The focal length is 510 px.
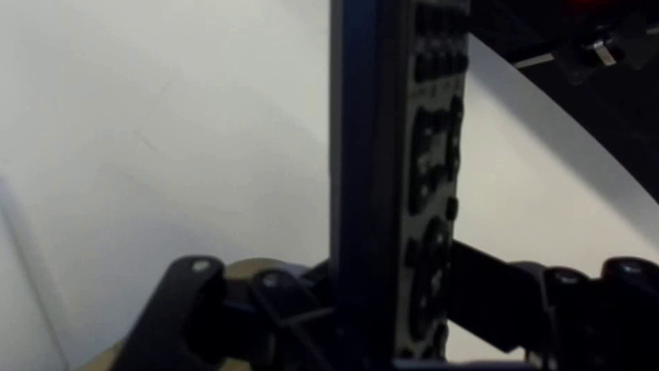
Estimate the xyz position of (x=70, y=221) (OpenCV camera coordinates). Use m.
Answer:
(-0.153, 0.021, 0.293)

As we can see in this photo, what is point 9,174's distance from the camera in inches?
11.18

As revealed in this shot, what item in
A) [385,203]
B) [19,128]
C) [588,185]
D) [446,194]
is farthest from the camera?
[588,185]

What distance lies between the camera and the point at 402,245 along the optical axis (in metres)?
0.102

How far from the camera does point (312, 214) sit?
321 mm

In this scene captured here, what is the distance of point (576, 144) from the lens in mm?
352

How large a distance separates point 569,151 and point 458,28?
0.268 m

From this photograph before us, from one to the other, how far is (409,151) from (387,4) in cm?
2.7

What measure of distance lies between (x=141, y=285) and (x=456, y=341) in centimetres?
20.7

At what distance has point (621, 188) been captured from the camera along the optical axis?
0.362 metres

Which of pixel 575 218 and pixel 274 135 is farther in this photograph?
pixel 575 218

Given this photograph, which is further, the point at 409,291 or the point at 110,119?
the point at 110,119

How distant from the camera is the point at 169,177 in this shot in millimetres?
301

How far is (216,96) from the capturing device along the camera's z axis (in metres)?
0.303

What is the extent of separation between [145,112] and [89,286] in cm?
11.0

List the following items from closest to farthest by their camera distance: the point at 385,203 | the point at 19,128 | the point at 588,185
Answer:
the point at 385,203
the point at 19,128
the point at 588,185

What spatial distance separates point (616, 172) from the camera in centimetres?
36.0

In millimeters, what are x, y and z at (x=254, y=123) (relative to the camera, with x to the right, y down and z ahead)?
(-46, -38, 309)

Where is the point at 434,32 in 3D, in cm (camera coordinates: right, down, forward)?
(2.0, -3.0, 10.3)

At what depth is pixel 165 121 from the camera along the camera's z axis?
0.298m

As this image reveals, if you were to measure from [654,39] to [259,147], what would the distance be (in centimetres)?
20.5

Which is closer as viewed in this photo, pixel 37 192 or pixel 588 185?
pixel 37 192

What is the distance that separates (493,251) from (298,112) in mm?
160
